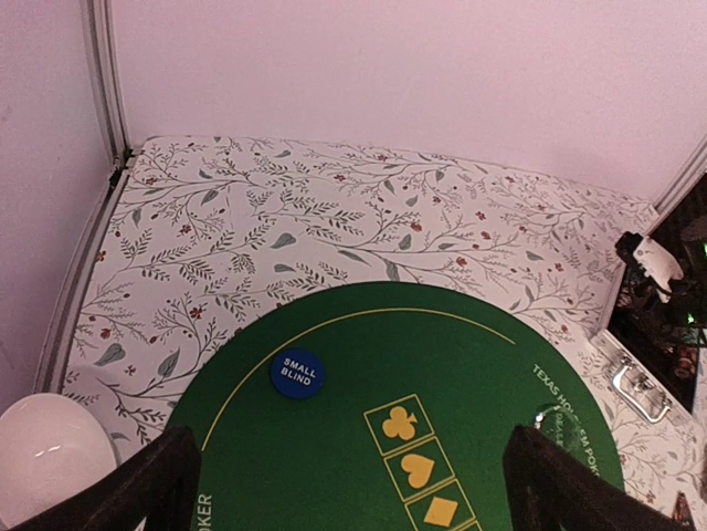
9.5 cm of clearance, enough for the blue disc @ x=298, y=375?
Yes
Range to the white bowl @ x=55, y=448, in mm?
209
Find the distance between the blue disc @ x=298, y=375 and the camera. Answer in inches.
12.8
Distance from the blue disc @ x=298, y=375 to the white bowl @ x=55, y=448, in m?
0.225
